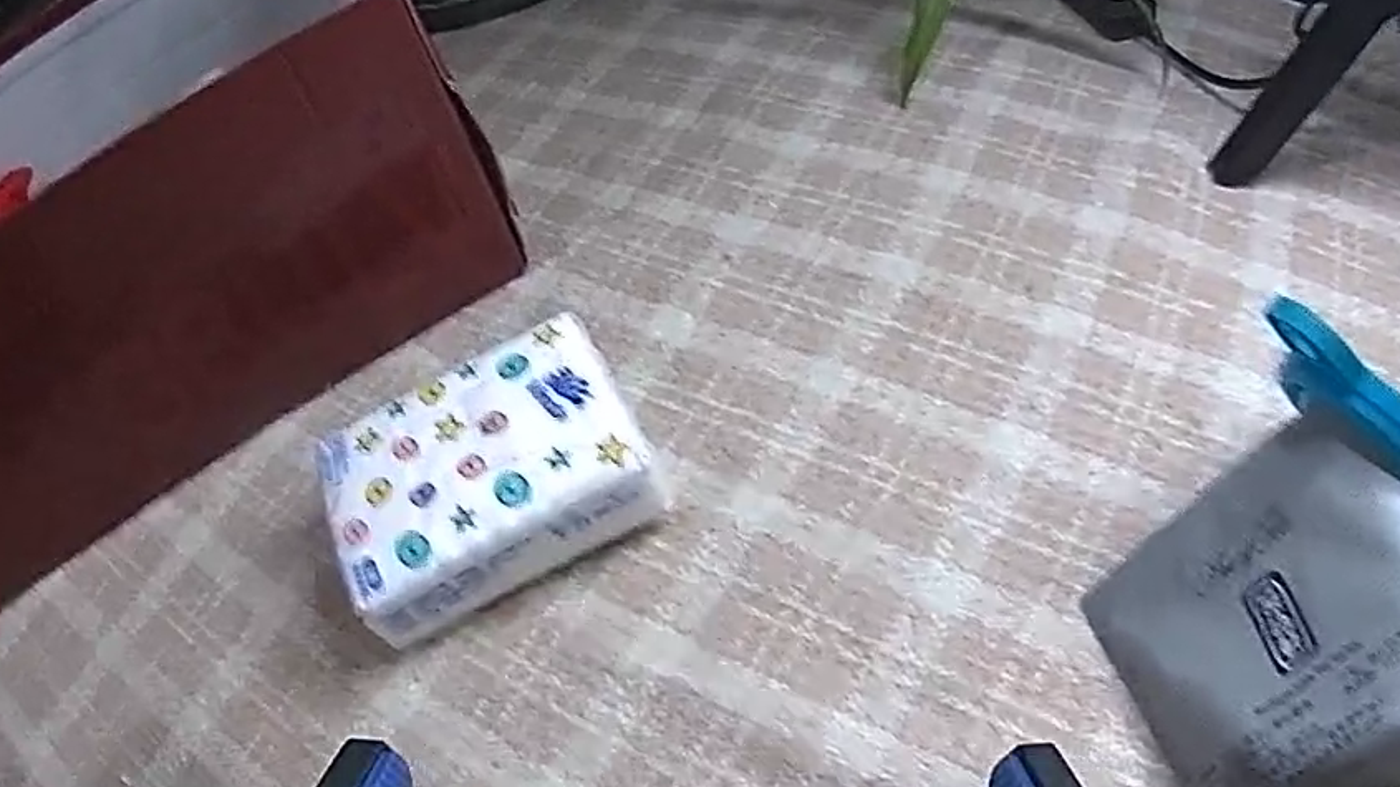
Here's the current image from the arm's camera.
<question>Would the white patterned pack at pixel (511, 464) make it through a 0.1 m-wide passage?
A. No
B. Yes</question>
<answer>B</answer>
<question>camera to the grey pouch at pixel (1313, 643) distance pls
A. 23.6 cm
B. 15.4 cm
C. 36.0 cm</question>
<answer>B</answer>
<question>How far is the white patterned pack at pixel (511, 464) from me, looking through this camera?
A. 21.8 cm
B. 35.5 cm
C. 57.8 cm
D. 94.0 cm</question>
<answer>A</answer>
